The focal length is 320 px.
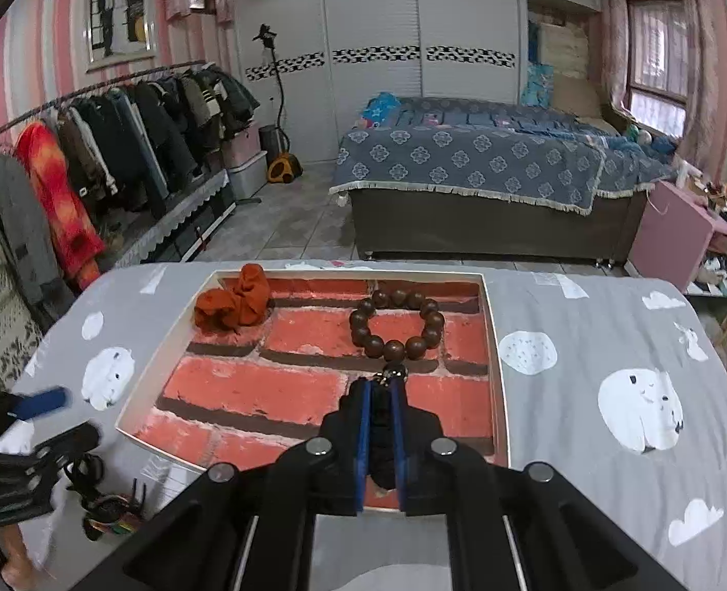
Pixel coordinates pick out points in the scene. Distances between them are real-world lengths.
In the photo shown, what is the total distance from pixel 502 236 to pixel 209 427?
158.7cm

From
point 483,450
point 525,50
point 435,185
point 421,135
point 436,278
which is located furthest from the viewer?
point 525,50

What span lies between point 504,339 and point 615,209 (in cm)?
160.7

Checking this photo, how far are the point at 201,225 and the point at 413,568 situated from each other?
2.373 m

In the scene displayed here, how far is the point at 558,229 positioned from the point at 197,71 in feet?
8.476

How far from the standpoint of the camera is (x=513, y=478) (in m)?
0.060

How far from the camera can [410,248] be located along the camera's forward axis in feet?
5.437

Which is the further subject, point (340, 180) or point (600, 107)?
point (600, 107)

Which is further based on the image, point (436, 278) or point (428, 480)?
point (436, 278)

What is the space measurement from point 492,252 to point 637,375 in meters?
1.468

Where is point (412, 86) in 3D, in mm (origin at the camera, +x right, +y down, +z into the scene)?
(470, -2116, 2663)

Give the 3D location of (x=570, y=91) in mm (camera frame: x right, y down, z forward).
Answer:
(2122, -2166, 2257)

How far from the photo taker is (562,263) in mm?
1577

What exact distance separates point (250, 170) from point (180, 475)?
2910mm

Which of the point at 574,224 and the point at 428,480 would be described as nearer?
the point at 428,480

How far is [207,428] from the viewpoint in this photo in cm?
24.5

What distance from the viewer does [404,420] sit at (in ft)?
0.275

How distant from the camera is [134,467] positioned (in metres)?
0.209

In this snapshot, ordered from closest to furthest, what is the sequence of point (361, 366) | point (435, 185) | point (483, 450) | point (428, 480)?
point (428, 480) → point (483, 450) → point (361, 366) → point (435, 185)

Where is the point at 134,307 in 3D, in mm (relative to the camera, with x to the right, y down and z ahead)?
(-354, 15, 394)

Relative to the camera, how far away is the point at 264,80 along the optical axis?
8.934 ft

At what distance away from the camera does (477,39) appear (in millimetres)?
2203

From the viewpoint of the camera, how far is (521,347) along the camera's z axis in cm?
27.6
